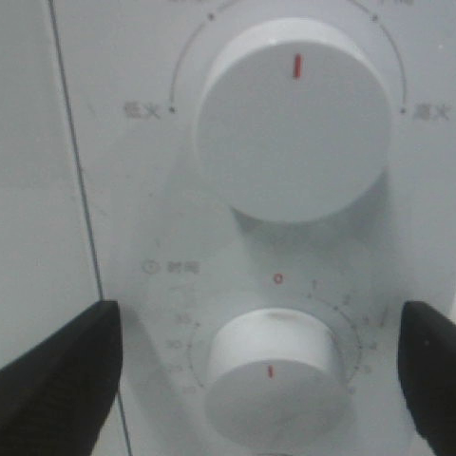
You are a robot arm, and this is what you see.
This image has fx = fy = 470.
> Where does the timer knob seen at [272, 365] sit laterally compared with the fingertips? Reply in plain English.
For the timer knob seen at [272, 365]: 2 millimetres to the right.
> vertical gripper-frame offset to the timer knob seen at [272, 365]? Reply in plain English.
Move 4 millimetres down.
